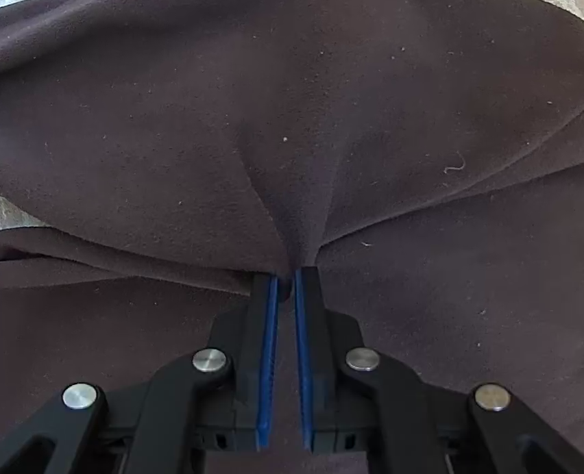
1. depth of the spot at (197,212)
The camera is 13.0 cm from the spot at (197,212).
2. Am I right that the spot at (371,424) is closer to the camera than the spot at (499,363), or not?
Yes
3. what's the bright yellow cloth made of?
the cloth isn't bright yellow, it's a dark brownish color, and i can't tell what it's made of.
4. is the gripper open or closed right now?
nearly closed, with a narrow gap
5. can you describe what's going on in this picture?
a piece of dark brownish fabric is spread out and fills most of the view, with folds bunching up near the middle. a black gripper with blue-lined fingers reaches in from the bottom, its tips right at the gathered cloth. a few bits of lint show on the fabric.
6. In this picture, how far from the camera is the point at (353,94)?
Close to 12.6 cm.
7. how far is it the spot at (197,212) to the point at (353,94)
Estimated: 6.1 cm.
